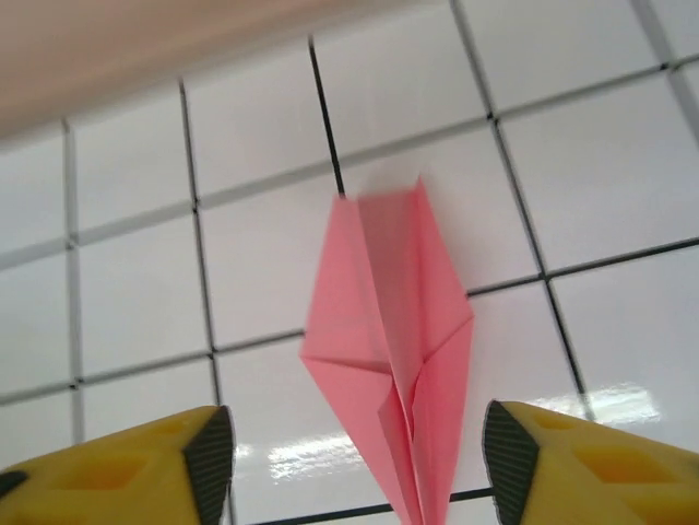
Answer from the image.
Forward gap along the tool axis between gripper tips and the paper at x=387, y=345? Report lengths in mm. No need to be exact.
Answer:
103 millimetres.
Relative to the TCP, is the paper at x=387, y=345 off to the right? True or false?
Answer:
True.
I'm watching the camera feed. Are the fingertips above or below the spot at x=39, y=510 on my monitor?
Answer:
Above.
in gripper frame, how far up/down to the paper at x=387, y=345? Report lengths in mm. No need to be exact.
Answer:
55 millimetres down.
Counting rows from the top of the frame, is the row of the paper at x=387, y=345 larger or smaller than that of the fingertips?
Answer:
Smaller.
